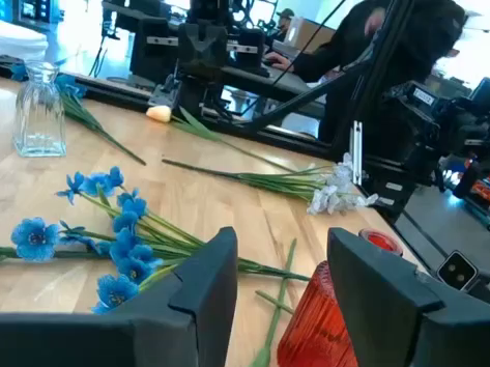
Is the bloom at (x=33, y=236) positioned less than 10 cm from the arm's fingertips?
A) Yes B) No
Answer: B)
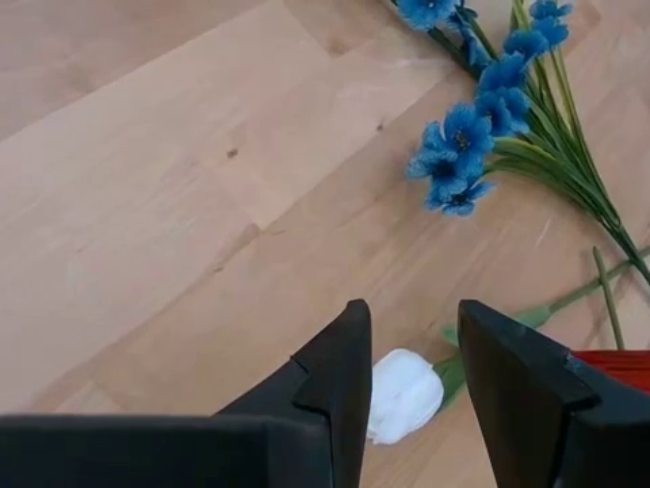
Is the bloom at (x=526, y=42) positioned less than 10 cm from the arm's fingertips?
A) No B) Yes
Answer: A)
